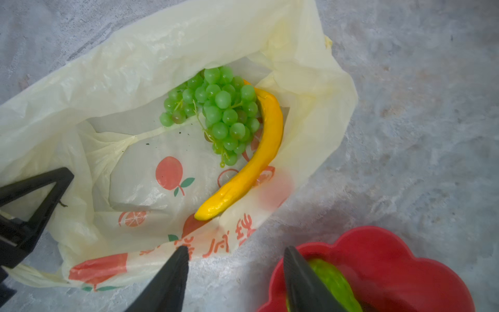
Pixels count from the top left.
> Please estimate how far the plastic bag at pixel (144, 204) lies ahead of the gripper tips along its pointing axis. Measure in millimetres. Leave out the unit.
125
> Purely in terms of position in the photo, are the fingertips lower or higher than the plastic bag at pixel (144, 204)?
lower
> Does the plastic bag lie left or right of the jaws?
left
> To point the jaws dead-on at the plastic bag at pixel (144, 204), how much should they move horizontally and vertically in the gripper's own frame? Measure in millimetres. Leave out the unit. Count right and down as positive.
-131, 75
